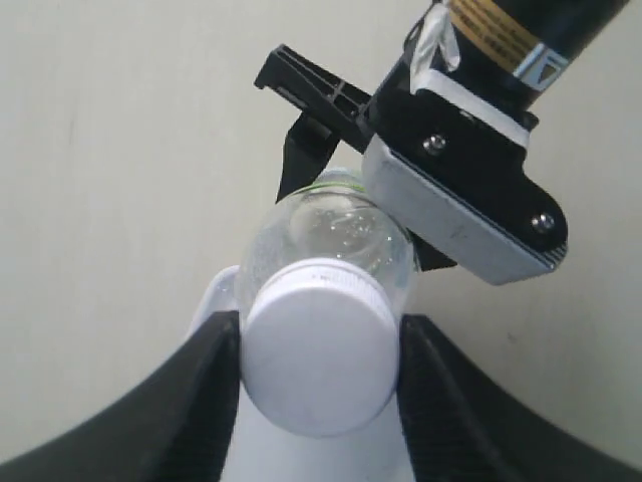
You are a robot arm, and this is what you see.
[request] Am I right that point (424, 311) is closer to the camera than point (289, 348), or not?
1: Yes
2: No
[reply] 2
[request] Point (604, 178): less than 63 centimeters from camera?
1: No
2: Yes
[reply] 2
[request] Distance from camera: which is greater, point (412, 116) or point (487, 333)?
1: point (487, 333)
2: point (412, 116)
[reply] 1
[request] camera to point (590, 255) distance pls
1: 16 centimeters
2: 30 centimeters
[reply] 2
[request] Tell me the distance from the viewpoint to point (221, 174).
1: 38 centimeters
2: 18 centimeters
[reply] 1
